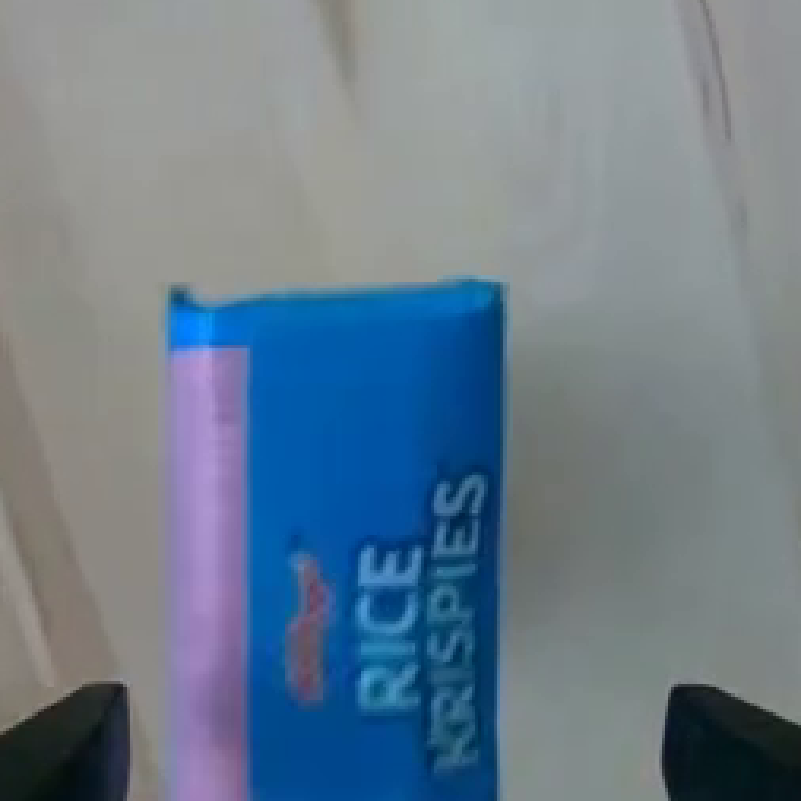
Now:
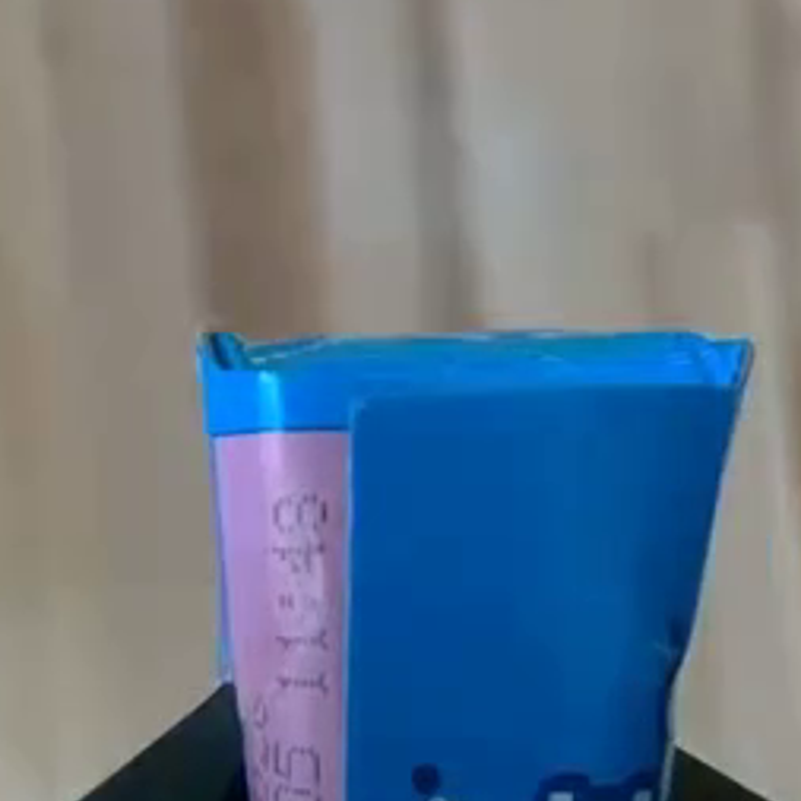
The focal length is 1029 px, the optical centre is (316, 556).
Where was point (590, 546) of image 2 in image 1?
moved
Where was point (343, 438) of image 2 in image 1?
moved
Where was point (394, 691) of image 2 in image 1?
moved
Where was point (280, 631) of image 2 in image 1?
moved
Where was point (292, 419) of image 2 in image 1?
moved
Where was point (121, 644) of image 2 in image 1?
out of view
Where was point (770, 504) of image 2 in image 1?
out of view
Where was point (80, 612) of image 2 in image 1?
out of view
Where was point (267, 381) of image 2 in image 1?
moved
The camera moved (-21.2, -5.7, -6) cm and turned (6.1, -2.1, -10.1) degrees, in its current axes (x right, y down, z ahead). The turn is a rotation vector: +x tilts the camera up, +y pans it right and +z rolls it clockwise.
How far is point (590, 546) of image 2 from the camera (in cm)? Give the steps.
In image 1: it moved, so can't triangulate
Depth by eye ≈ 6.5 cm
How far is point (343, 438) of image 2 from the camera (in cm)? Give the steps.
In image 1: it moved, so can't triangulate
Depth by eye ≈ 6.5 cm
